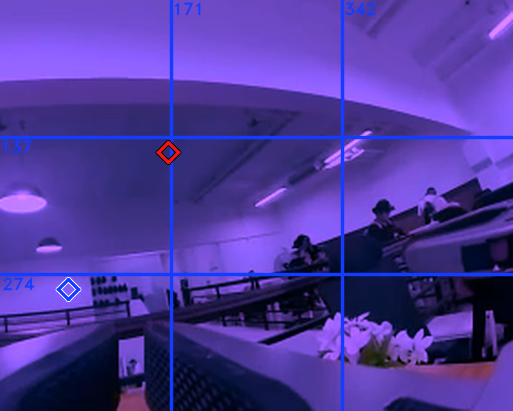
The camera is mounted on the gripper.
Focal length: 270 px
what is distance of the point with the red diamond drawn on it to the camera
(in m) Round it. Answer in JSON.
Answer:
{"estimate_m": 4.3}
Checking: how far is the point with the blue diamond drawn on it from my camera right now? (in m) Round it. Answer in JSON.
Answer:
{"estimate_m": 4.6}
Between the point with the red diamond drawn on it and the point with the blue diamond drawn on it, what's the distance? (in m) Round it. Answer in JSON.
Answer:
{"estimate_m": 3.5}
